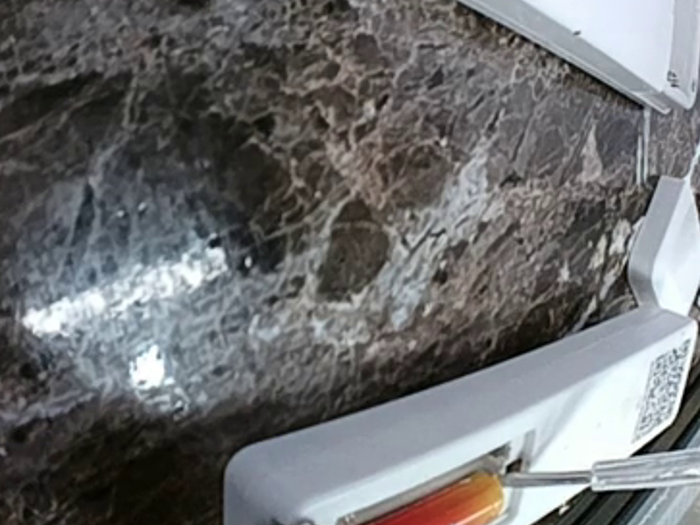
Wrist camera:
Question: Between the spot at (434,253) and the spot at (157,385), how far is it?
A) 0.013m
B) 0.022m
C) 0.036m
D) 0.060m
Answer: D

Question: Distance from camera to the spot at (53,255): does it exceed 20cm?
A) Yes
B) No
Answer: B

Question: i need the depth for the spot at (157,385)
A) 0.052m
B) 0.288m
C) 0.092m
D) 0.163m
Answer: C

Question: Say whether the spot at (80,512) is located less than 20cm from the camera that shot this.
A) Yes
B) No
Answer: A

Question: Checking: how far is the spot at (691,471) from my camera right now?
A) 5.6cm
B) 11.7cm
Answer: B

